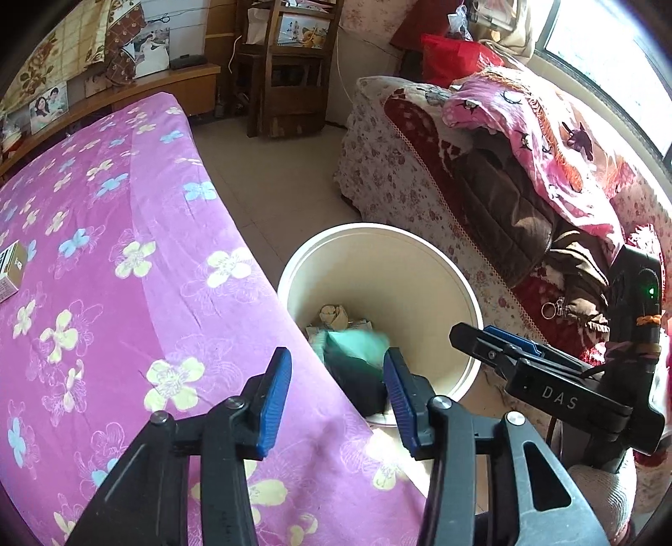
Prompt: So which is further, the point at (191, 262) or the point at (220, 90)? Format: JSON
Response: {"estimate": "point at (220, 90)"}

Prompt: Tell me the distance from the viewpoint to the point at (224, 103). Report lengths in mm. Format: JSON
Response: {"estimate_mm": 1152}

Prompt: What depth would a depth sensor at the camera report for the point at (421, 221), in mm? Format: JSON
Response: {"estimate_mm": 631}

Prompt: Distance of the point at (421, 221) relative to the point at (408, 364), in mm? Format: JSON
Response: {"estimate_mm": 371}

